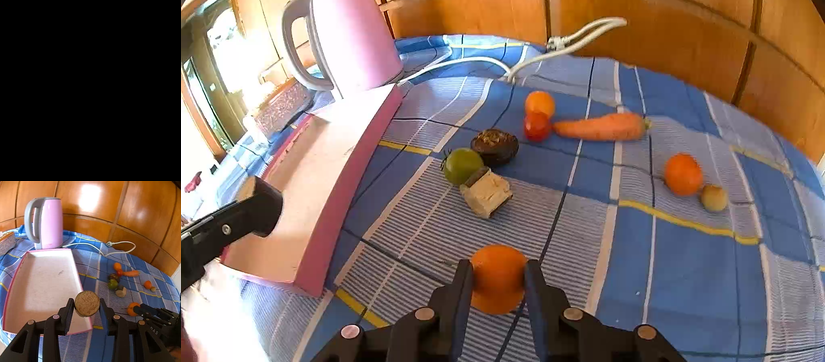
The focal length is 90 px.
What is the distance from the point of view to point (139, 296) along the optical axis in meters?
0.272

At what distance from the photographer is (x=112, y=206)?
1.217 feet

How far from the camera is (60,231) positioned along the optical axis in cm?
32.9

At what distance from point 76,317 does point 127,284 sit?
0.232 meters

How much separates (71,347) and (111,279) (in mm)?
216

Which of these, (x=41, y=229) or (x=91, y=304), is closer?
(x=91, y=304)

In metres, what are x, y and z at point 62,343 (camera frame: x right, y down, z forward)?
(-0.052, 0.138, 0.114)

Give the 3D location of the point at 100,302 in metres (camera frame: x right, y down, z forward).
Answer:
(0.014, 0.041, 0.108)

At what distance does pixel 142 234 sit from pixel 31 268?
24.32 inches

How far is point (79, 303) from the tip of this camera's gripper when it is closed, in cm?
2.5

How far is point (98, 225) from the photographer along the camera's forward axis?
0.452 meters

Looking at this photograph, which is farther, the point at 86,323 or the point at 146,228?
the point at 146,228

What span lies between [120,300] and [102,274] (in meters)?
0.114

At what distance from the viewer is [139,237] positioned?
17.95 inches

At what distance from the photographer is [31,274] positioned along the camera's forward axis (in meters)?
0.222

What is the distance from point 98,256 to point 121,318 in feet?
1.057

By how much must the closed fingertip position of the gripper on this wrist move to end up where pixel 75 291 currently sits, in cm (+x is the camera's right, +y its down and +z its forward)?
(-3.1, 0.8, 9.1)

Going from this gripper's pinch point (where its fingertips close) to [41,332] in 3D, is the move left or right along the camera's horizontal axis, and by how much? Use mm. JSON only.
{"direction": "left", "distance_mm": 40}

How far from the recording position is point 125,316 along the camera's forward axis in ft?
0.646

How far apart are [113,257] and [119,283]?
17.4 cm

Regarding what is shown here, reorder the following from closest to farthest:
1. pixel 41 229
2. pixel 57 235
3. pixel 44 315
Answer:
1. pixel 44 315
2. pixel 41 229
3. pixel 57 235

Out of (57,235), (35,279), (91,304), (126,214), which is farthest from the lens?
(126,214)

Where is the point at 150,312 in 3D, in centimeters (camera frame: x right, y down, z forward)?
(15.8, 9.9, 16.1)

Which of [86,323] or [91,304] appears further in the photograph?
[86,323]

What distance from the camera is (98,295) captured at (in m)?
0.230

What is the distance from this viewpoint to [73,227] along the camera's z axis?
0.468 metres

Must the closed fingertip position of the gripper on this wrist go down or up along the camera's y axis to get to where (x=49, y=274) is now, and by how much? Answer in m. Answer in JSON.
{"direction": "up", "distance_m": 0.037}
